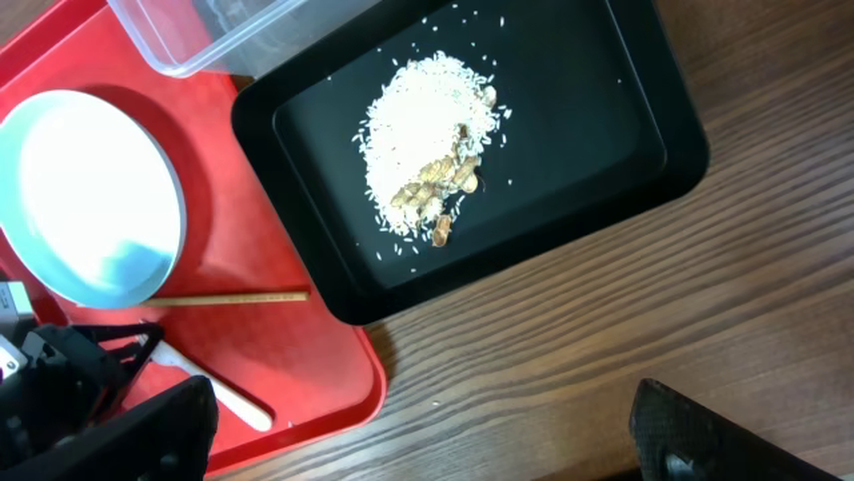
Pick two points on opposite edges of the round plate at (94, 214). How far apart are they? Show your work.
Actual size ≈ 18.3 cm
Edges: (92, 96), (92, 306)
Size in pixels = 306 - 96 = 210 px
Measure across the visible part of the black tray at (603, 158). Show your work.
Actual size ≈ 26.9 cm
Edges: (274, 204), (667, 43)
Size in pixels = √((667 - 274)² + (204 - 43)²) = 425 px
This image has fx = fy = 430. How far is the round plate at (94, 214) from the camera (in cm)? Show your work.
Depth = focal length × actual size / size in pixels = 430 × 18.3 / 210 = 37.5 cm
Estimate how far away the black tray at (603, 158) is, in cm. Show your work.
Depth = focal length × actual size / size in pixels = 430 × 26.9 / 425 = 27.2 cm
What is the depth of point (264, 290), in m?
0.368
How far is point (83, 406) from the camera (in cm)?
30.0
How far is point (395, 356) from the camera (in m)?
0.361
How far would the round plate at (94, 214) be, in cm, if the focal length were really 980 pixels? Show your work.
Depth = focal length × actual size / size in pixels = 980 × 18.3 / 210 = 85.4 cm
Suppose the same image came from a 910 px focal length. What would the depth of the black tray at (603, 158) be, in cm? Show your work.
Depth = focal length × actual size / size in pixels = 910 × 26.9 / 425 = 57.6 cm
